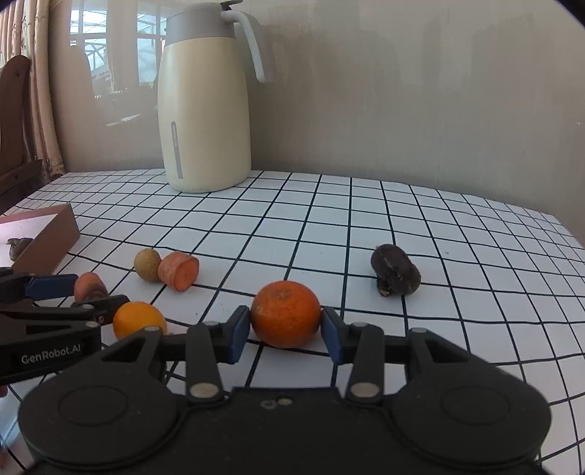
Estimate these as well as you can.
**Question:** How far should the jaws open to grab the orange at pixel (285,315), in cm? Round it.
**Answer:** 4 centimetres

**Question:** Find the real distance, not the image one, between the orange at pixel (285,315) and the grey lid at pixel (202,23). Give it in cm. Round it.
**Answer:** 35 centimetres

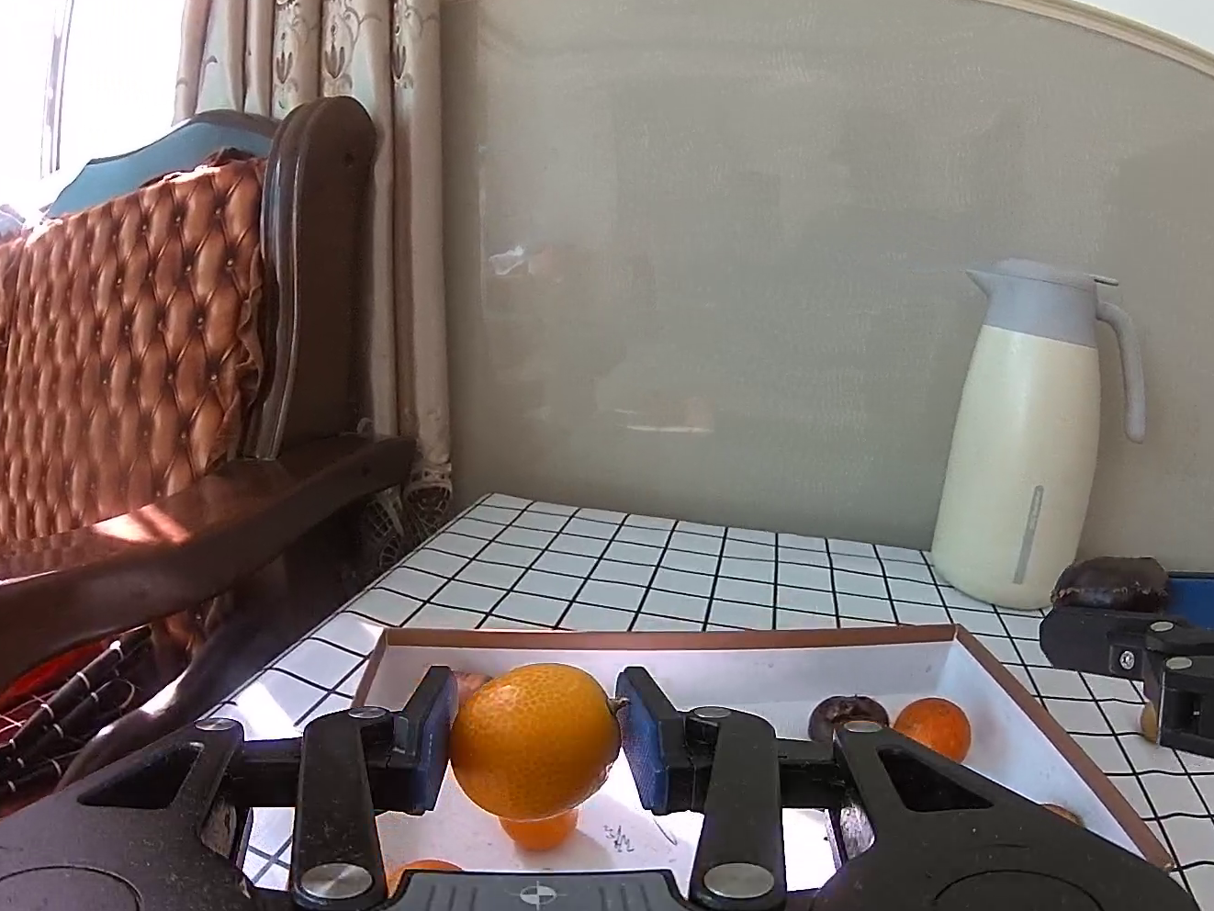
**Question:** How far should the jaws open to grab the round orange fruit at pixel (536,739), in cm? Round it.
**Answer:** 3 centimetres

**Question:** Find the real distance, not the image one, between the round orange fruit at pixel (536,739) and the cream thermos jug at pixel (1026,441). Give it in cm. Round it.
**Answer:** 48 centimetres

